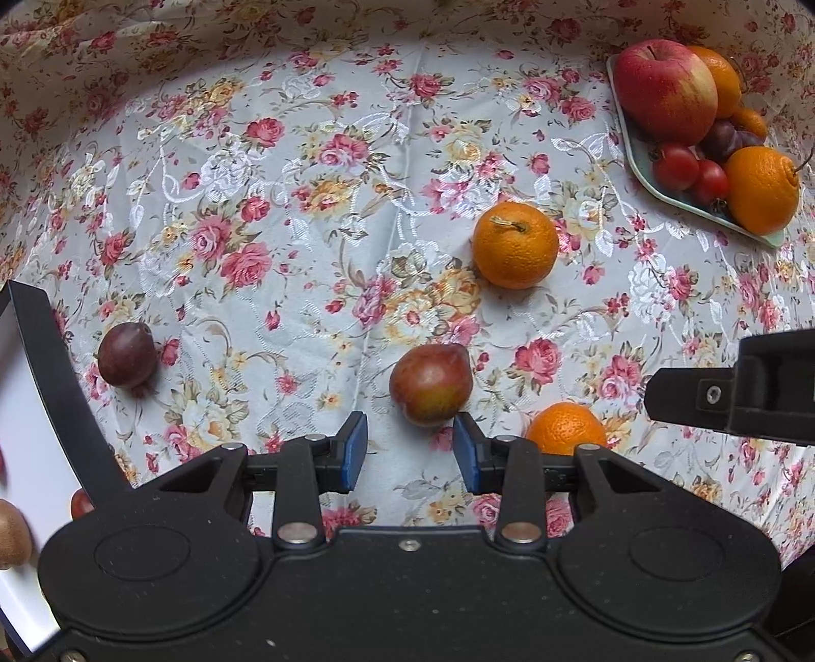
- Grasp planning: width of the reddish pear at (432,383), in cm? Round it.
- 3 cm.
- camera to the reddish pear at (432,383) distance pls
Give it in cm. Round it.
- 15 cm.
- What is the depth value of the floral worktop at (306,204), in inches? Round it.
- 8 in.
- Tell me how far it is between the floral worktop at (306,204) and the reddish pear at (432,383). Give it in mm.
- 119 mm.
